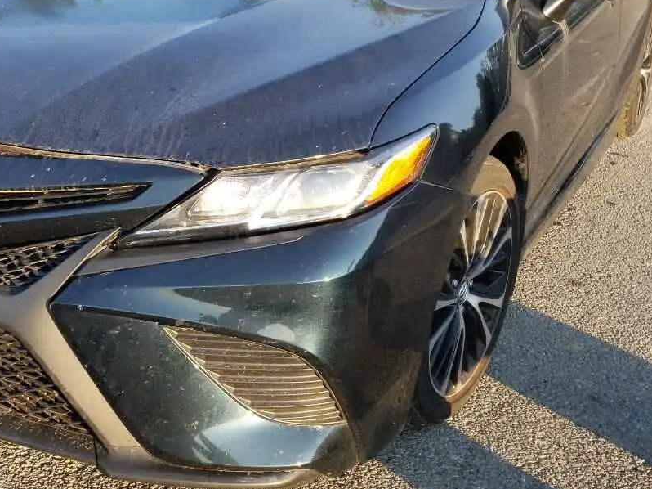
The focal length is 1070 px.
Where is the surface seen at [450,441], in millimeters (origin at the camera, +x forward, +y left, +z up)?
(3015, -329, -526)

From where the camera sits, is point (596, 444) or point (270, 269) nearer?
point (270, 269)

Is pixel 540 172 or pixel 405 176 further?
pixel 540 172

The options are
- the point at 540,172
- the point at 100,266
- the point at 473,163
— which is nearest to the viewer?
the point at 100,266

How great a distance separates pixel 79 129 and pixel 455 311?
114 cm

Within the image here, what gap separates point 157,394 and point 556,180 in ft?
6.50

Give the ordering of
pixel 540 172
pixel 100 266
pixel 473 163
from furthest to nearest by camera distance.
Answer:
pixel 540 172 > pixel 473 163 > pixel 100 266

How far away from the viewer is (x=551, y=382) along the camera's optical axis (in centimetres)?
338

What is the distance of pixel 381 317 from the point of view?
241 cm

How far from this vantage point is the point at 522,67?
3083 millimetres

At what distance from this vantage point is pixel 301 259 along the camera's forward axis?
2.24 m

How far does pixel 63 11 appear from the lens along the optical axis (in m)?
2.84

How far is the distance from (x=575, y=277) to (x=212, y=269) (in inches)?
88.5

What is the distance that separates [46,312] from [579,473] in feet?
4.92

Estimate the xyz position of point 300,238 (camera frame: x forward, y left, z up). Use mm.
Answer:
(2262, 55, 13)

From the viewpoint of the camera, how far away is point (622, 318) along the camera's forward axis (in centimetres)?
382

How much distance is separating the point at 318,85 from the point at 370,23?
0.43 meters

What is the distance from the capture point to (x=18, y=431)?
232 centimetres

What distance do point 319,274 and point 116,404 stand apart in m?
0.50

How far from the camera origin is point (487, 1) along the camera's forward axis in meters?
3.08

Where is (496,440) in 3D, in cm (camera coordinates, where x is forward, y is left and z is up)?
(304, -45, -52)

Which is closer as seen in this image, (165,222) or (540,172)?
(165,222)

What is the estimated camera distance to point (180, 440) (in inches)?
89.5
